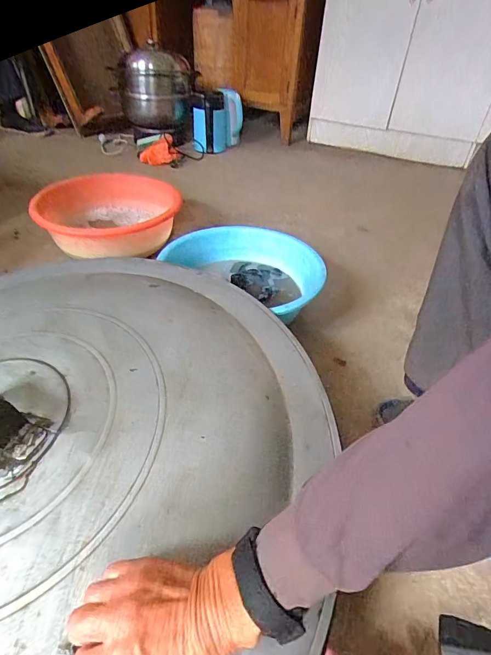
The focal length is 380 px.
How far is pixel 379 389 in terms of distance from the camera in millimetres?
706

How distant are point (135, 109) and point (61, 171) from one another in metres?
0.416

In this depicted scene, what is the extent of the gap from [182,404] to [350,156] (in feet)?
5.881

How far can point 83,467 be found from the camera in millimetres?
406

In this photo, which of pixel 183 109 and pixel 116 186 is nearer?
pixel 116 186

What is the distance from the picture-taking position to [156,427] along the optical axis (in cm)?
44.0

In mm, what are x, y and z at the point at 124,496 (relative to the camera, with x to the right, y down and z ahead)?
(-126, 175, 390)

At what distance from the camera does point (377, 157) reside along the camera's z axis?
1849mm

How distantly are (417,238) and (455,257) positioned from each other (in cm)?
87.2

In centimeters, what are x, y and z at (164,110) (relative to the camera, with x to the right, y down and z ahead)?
(-34.6, -92.8, 161.1)

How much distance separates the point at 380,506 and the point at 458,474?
51 millimetres

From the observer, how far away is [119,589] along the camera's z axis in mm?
294

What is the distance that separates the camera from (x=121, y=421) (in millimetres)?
443

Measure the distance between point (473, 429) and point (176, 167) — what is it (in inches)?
62.79

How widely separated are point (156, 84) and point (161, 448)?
1.647 m

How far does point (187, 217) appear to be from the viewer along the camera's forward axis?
3.592ft

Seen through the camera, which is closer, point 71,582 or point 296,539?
point 296,539

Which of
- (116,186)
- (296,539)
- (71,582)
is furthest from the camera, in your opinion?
(116,186)

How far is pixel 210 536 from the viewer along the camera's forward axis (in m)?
0.379

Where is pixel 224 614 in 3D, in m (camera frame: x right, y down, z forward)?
(-0.016, 0.211, 0.277)

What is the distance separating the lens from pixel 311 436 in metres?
0.494

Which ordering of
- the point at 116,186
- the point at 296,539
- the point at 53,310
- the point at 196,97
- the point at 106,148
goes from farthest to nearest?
the point at 106,148 > the point at 196,97 > the point at 116,186 > the point at 53,310 > the point at 296,539
